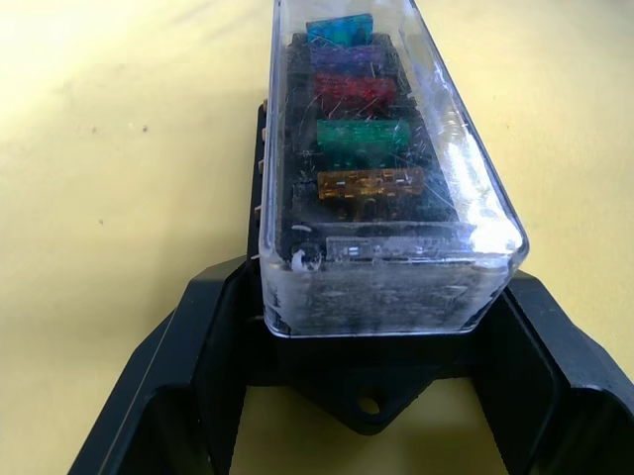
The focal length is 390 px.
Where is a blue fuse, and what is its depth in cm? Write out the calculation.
Pixel: (347, 30)
Endpoints: (309, 37), (372, 28)
Size in pixels = √((372 - 309)² + (37 - 28)²) = 64 px
Real size ≈ 1.9 cm
Depth = focal length · real size / size in pixels = 390 · 1.9 / 64 = 11.6 cm
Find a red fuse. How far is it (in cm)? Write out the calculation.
Pixel: (344, 94)
Endpoints: (315, 95), (395, 95)
Size in pixels = 395 - 315 = 80 px
Real size ≈ 1.9 cm
Depth = focal length · real size / size in pixels = 390 · 1.9 / 80 = 9.3 cm
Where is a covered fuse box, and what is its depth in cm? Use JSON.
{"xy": [392, 235], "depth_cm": 6.1}
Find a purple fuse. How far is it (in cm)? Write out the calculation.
Pixel: (360, 59)
Endpoints: (311, 61), (385, 60)
Size in pixels = √((385 - 311)² + (61 - 60)²) = 74 px
Real size ≈ 1.9 cm
Depth = focal length · real size / size in pixels = 390 · 1.9 / 74 = 10.0 cm
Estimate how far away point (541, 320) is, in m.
0.064
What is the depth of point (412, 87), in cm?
9.2
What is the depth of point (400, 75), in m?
0.095
